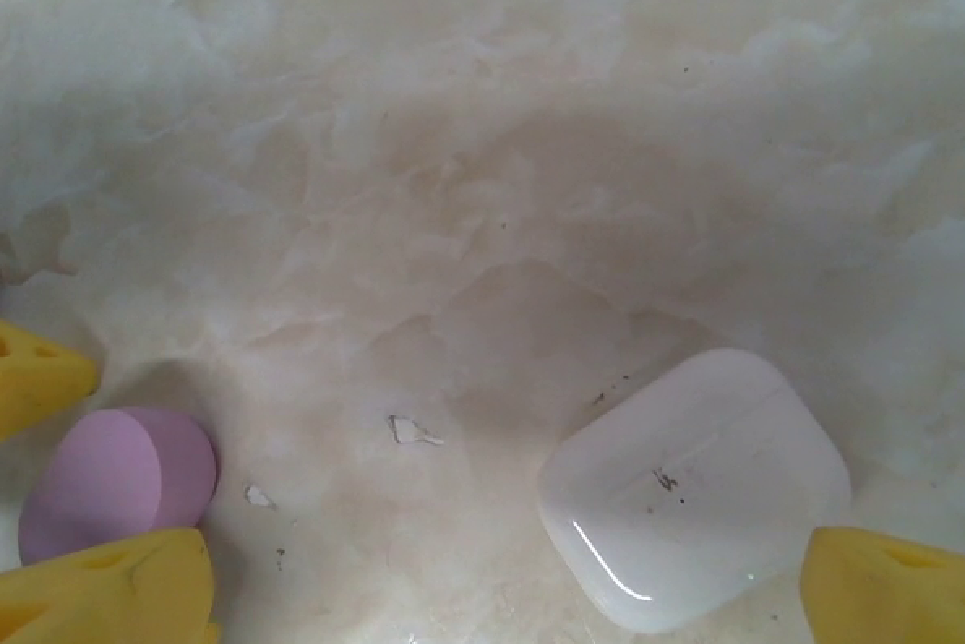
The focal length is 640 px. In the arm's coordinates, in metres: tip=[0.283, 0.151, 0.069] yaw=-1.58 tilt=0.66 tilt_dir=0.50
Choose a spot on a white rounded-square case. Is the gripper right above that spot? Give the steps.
White rounded-square case: pixel (694, 487)
Where the gripper would land: (580, 507)
Offset right in the image ≈ 0.024 m
Offset up in the image ≈ 0.005 m
Image right, in the arm's axes = (cos(yaw), sin(yaw)) = (cos(-1.58), sin(-1.58)) = (-0.009, -1.000)
Image up, in the arm's axes = (-sin(yaw), cos(yaw)) = (1.000, -0.009)
Move = offset right × image right + offset up × image up = 0.024 × (-0.009, -1.000) + 0.005 × (1.000, -0.009) = (0.005, -0.024) m
New position = tip + move = (0.283, 0.151) + (0.005, -0.024) = (0.288, 0.127) m
Distance to move = √(0.005² + (-0.024)²) = 0.025 m
Lined up (within 0.02 m)? 0.025 ≥ 0.02, so no
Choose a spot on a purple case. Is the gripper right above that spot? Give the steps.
Purple case: pixel (114, 482)
Where the gripper would land: (580, 507)
Offset right in the image ≈ -0.123 m
Offset up in the image ≈ 0.001 m
Image right, in the arm's axes = (cos(yaw), sin(yaw)) = (cos(-1.58), sin(-1.58)) = (-0.009, -1.000)
Image up, in the arm's axes = (-sin(yaw), cos(yaw)) = (1.000, -0.009)
Move = offset right × image right + offset up × image up = -0.123 × (-0.009, -1.000) + 0.001 × (1.000, -0.009) = (0.002, 0.123) m
New position = tip + move = (0.283, 0.151) + (0.002, 0.123) = (0.285, 0.274) m
Distance to move = √(0.002² + 0.123²) = 0.123 m
Lined up (within 0.02 m)? 0.123 ≥ 0.02, so no
